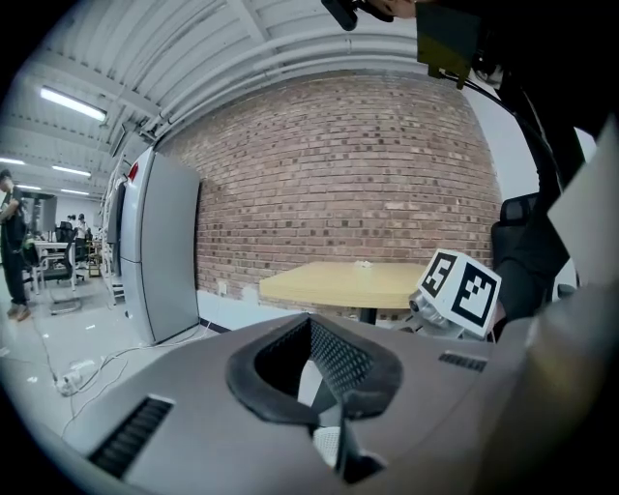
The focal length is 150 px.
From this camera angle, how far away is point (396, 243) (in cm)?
84.2

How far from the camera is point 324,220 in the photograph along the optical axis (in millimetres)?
952

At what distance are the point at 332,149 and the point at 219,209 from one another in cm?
106.7

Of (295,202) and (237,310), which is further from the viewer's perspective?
(237,310)

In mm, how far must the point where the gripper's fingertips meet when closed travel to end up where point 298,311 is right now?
988

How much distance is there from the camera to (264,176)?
106.5 cm

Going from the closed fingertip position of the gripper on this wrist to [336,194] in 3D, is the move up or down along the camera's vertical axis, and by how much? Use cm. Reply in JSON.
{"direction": "up", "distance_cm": 38.6}

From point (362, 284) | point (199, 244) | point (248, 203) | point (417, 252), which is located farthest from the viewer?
point (199, 244)

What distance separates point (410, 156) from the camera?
80.3cm

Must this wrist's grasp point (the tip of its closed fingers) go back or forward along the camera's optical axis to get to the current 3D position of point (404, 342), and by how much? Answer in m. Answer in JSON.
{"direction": "back", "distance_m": 0.053}

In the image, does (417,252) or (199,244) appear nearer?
(417,252)

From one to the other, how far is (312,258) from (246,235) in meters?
0.561

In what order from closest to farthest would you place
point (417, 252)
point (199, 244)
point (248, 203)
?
point (417, 252), point (248, 203), point (199, 244)

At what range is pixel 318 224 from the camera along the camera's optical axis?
0.962 meters

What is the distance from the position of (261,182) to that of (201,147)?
1102 millimetres

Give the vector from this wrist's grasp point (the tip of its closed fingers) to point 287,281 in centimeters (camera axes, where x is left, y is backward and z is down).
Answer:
(6.3, -26.7, 4.5)

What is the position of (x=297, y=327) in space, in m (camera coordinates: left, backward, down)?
(0.007, -0.085, 0.052)

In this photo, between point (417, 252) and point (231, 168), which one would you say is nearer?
point (417, 252)

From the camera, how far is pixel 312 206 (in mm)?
971

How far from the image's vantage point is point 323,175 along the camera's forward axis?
0.953m

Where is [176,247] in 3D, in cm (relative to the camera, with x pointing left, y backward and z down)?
(112.1, -99.7, 1.9)

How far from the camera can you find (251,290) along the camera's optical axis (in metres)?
1.089

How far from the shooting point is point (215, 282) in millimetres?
1189

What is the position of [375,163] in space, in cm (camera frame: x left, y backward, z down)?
(-45.6, -86.6, -54.9)

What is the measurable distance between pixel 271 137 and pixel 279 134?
7.2 cm

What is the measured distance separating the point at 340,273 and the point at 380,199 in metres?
0.623

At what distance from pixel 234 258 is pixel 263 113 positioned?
4.535 feet
